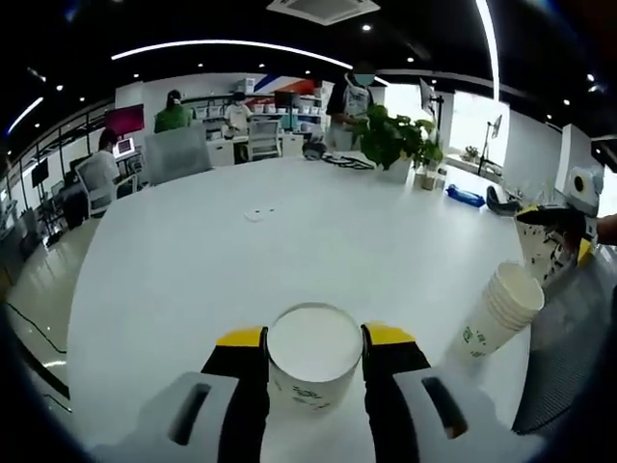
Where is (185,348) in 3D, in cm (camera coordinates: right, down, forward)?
(-14.5, 13.4, 16.8)

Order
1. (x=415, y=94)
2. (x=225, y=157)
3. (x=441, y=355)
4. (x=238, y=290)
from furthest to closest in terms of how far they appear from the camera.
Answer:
(x=415, y=94), (x=225, y=157), (x=238, y=290), (x=441, y=355)

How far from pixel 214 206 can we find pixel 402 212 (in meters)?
0.499

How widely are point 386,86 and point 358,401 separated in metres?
6.880

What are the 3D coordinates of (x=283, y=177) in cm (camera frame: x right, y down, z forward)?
(-11.1, -20.0, 73.5)

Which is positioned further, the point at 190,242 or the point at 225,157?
the point at 225,157

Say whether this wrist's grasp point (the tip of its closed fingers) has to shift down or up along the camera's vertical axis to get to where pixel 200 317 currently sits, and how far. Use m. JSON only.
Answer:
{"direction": "down", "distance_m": 0.058}

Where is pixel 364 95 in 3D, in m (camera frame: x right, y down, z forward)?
(0.436, -1.154, 1.417)

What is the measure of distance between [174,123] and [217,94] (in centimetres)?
310.4

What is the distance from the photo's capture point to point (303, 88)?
16.829 feet

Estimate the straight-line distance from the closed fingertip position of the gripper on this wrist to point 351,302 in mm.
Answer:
141

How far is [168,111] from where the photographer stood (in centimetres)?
148.6

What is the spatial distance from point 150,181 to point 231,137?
2.092m

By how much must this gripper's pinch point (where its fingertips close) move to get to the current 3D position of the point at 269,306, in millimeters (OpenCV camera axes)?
(-53, 44, 116)

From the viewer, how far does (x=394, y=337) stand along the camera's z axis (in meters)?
0.083

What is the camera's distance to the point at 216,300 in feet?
0.781

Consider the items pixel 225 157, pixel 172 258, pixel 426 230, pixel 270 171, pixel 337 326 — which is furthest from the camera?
pixel 225 157

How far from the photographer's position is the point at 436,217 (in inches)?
19.20

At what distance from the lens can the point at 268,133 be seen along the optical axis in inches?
103.44

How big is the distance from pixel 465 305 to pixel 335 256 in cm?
22.9

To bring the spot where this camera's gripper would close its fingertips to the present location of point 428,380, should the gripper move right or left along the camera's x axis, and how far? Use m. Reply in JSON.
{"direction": "right", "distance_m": 0.040}

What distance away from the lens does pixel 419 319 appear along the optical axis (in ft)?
0.717

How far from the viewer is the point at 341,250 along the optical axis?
35.0 centimetres

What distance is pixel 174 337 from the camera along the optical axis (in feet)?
0.583

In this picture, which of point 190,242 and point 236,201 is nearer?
point 190,242

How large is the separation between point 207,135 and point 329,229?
479.9 centimetres

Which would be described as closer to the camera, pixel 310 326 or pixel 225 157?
pixel 310 326
